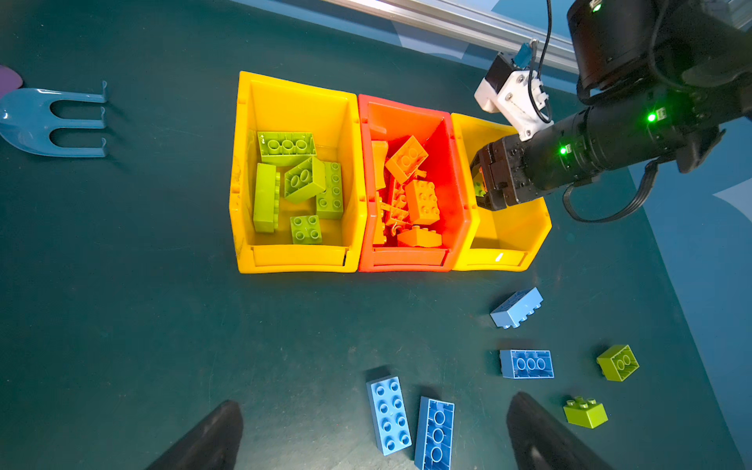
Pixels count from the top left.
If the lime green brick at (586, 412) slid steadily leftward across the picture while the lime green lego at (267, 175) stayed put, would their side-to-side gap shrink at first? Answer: yes
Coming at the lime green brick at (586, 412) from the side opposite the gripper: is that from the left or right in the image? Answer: right
